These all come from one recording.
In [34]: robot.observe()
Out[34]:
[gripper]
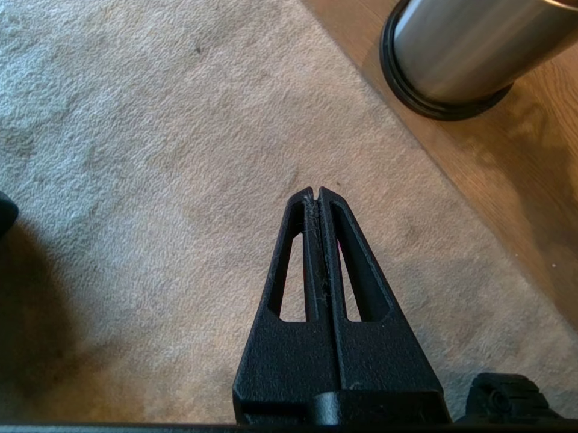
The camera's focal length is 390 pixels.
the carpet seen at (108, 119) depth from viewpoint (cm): 64
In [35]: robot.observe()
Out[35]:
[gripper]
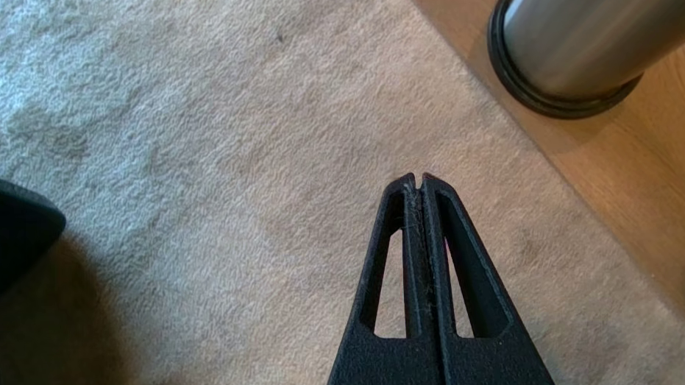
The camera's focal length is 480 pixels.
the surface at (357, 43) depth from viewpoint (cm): 70
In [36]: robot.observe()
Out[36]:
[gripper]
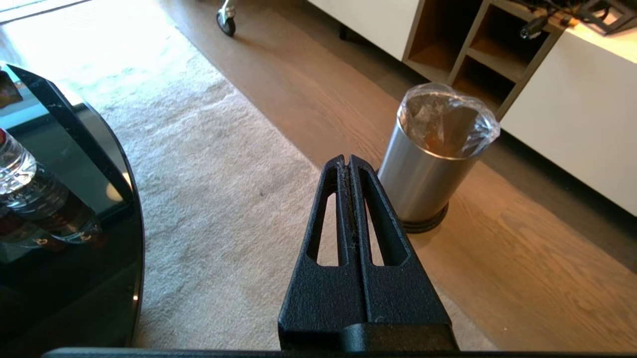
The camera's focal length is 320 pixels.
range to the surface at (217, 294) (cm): 76
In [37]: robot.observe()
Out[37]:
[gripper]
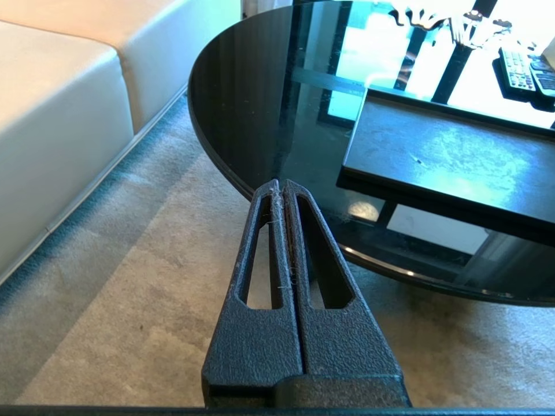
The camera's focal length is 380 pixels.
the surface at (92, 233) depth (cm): 99
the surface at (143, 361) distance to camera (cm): 77
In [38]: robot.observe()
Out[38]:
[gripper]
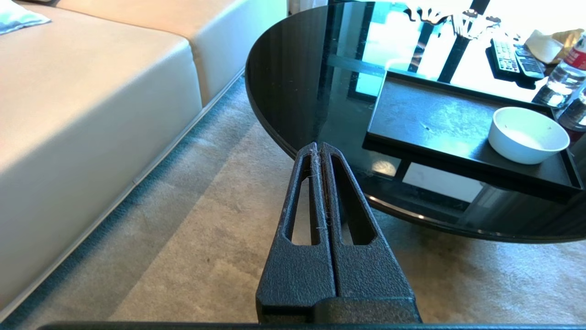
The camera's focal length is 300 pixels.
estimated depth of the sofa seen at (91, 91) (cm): 66
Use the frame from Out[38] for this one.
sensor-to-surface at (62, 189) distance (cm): 62
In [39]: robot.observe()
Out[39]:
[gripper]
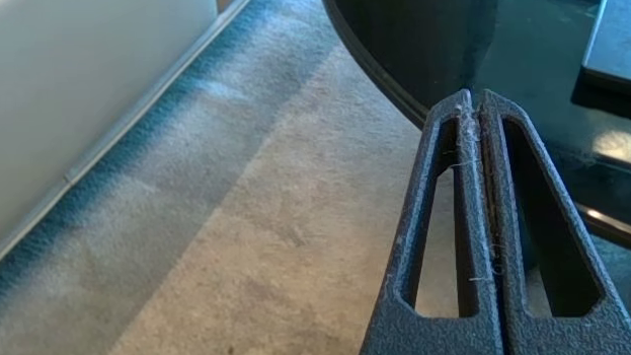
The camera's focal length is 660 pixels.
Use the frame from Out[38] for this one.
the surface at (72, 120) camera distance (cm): 60
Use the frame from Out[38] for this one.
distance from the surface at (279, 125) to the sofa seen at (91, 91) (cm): 44
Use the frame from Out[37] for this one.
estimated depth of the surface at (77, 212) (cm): 104
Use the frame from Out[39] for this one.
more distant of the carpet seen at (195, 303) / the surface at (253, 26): surface at (253, 26)
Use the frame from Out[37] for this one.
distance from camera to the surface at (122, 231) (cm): 100
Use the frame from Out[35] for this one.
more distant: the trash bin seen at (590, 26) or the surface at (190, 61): surface at (190, 61)
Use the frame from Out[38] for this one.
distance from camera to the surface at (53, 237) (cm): 65
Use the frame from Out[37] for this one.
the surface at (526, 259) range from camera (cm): 49
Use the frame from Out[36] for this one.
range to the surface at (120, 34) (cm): 131
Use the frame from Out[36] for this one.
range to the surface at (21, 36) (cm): 129
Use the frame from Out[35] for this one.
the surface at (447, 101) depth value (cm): 68
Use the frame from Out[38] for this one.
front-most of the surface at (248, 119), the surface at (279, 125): surface at (279, 125)
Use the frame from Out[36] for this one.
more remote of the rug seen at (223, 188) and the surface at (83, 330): rug seen at (223, 188)
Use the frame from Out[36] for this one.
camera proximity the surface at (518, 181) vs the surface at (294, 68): surface at (518, 181)
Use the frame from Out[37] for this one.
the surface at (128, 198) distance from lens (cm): 109
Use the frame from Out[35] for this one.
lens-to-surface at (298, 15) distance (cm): 71
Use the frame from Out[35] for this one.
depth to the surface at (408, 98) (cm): 69
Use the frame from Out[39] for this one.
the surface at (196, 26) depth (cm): 109
